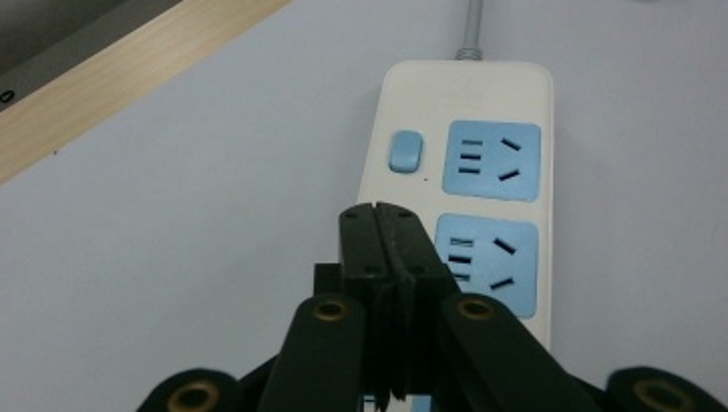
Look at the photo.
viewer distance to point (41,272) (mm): 212
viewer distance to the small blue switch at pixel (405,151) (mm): 175
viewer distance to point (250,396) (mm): 60
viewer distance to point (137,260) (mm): 207
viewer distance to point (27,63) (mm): 1452
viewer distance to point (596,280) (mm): 174
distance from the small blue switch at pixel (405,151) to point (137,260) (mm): 139
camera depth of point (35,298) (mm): 206
